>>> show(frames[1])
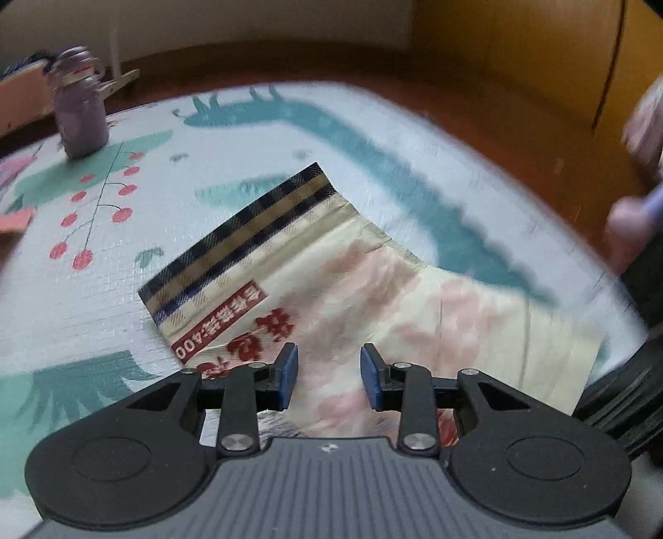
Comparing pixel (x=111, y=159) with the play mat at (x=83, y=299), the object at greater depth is pixel (x=111, y=159).
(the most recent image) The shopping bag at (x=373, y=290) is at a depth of 0.21 metres.
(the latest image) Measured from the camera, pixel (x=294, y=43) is 1.08 metres away.
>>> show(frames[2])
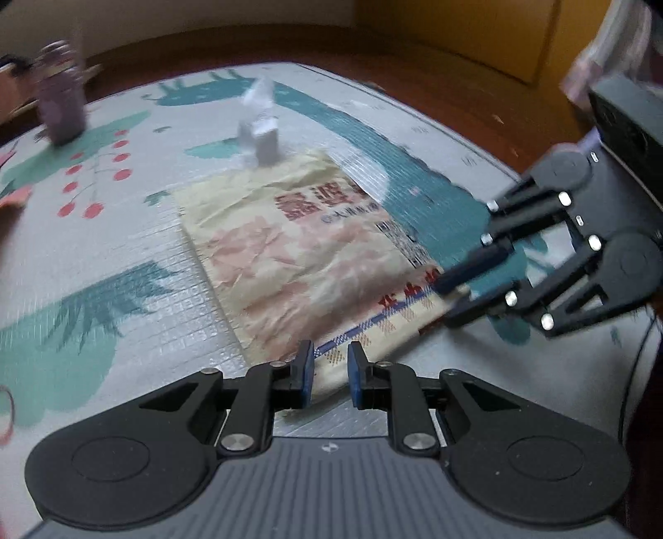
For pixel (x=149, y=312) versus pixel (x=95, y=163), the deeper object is pixel (x=95, y=163).
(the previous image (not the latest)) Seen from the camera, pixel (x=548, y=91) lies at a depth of 0.68 metres.
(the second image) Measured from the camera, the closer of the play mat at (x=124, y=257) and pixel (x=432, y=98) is the play mat at (x=124, y=257).
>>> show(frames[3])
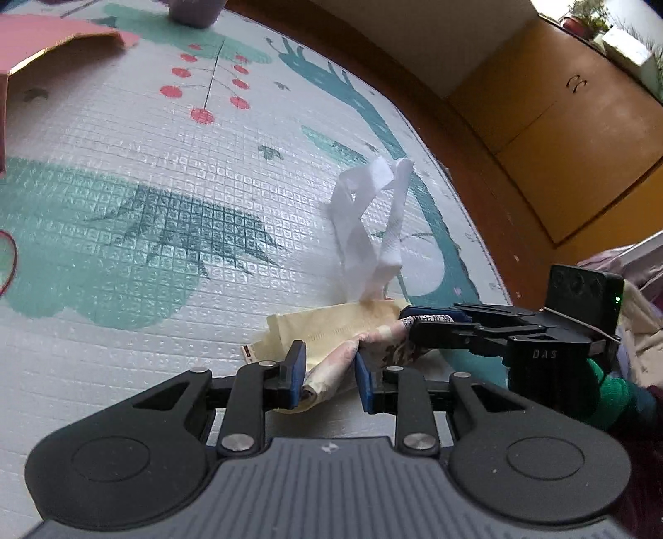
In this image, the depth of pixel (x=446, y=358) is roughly 0.26 metres.
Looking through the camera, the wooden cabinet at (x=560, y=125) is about 0.92 metres away.
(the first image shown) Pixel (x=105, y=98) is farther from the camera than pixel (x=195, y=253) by 0.32 metres.
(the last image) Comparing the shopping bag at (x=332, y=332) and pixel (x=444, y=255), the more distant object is pixel (x=444, y=255).
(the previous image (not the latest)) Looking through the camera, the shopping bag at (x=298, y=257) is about 0.21 metres away.
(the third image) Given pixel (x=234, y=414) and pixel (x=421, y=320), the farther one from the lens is pixel (x=421, y=320).
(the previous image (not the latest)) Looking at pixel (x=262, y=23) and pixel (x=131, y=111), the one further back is pixel (x=262, y=23).
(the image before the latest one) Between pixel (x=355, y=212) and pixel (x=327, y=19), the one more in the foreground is pixel (x=355, y=212).
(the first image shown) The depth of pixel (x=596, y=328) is 0.21 metres.
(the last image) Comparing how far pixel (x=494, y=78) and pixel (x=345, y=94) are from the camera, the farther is pixel (x=494, y=78).
